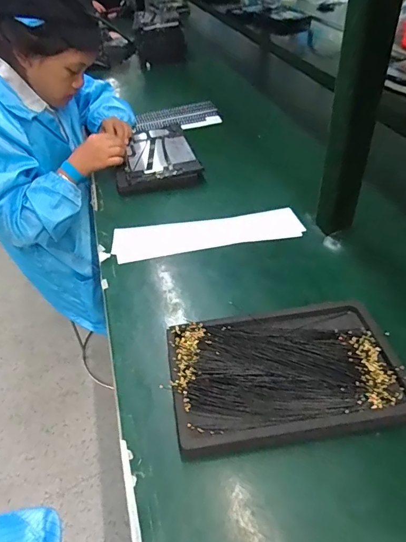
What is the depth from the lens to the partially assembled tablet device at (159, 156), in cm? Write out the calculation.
Edges: (115, 179), (203, 167)
True size across the line of sight ≈ 18.7 cm
Apparent size = √((203 - 115)² + (179 - 167)²) = 89 px
Focal length ≈ 410 px
Depth = focal length · true size / apparent size = 410 · 18.7 / 89 = 86.1 cm
